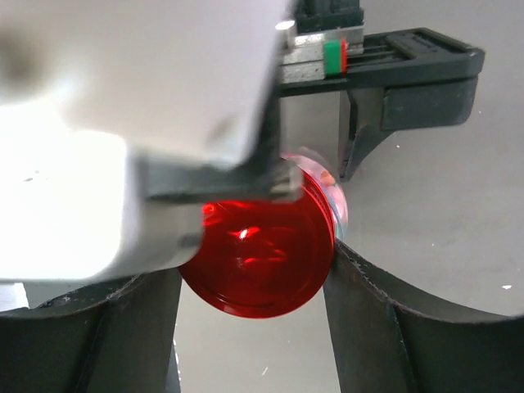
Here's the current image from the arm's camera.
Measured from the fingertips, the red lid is 1.1 inches away.
